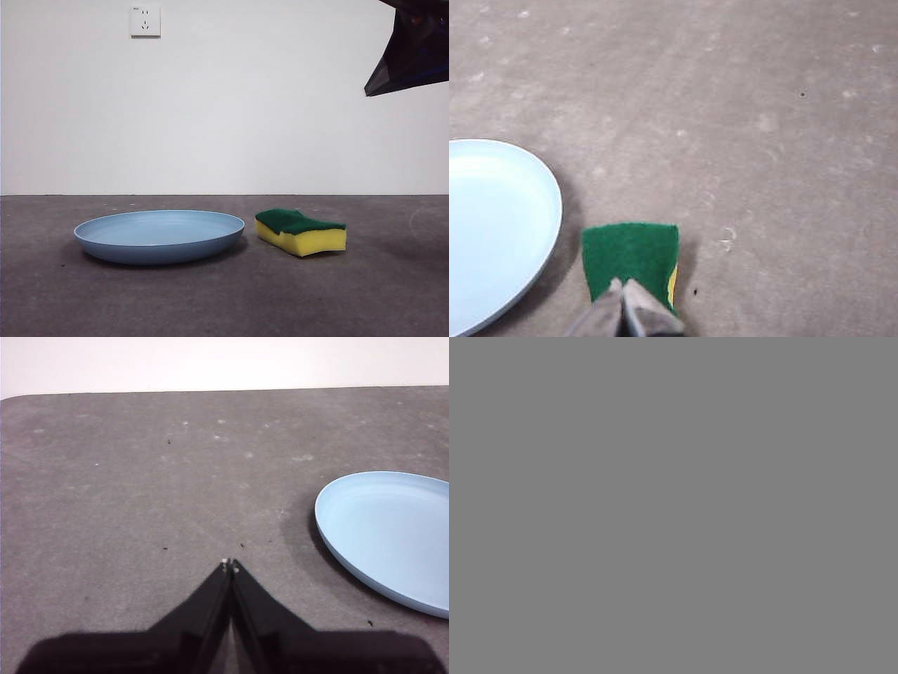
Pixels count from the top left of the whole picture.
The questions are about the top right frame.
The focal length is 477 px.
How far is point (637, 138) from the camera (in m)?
0.436
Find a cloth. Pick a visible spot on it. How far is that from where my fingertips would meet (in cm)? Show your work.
Where the fingertips would meet: at (623, 295), depth ≈ 13.4 cm
Cloth: at (632, 257), depth ≈ 30.6 cm
Ahead = object depth - fingertip depth = 30.6 - 13.4 = 17.2 cm
Right of the fingertips ≈ 0.5 cm
Down from the fingertips ≈ 0.8 cm
Straight-line distance = sqrt(ahead^2 + right^2 + down^2) = sqrt(17.2^2 + 0.5^2 + 0.8^2) = 17.2 cm
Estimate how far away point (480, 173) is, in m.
0.415
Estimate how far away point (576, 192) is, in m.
0.401
